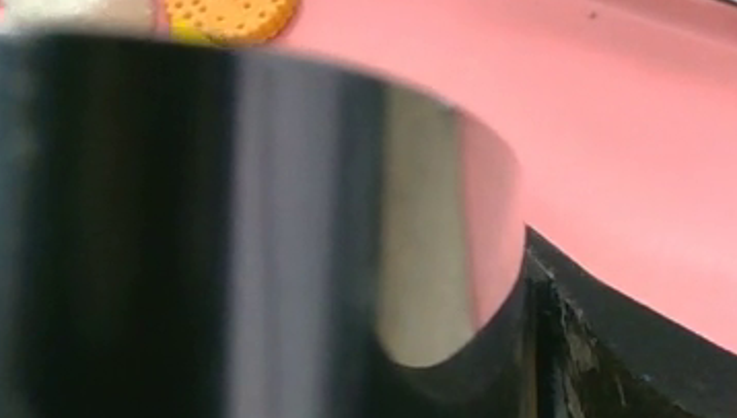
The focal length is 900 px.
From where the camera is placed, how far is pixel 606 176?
279 mm

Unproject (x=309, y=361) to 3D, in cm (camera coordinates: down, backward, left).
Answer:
(1.1, -6.7, 0.4)

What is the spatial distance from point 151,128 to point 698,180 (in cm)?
24.4

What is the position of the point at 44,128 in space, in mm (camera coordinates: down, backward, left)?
(-5, -58, 21)

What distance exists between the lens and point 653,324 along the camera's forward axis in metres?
0.10

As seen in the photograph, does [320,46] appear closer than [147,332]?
No

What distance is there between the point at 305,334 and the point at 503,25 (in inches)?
9.97

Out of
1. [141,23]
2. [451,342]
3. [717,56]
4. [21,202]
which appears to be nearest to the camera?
[21,202]

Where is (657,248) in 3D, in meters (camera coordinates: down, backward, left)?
(0.011, -0.269, -0.085)

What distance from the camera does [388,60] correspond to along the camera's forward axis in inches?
11.95

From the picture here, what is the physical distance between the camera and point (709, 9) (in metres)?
0.29

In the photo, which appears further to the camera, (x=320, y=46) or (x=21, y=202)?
(x=320, y=46)

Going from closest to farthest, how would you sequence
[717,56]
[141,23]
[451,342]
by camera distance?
[451,342]
[717,56]
[141,23]

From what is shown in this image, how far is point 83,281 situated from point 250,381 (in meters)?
0.01

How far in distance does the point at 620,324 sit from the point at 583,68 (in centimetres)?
21.0

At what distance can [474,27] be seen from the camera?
0.30 metres

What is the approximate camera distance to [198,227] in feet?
0.20

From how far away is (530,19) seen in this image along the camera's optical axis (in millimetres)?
304

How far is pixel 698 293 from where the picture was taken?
0.861 feet

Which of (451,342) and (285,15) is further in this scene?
(285,15)

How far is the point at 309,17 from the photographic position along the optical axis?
315 mm

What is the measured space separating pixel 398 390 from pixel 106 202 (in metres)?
0.03
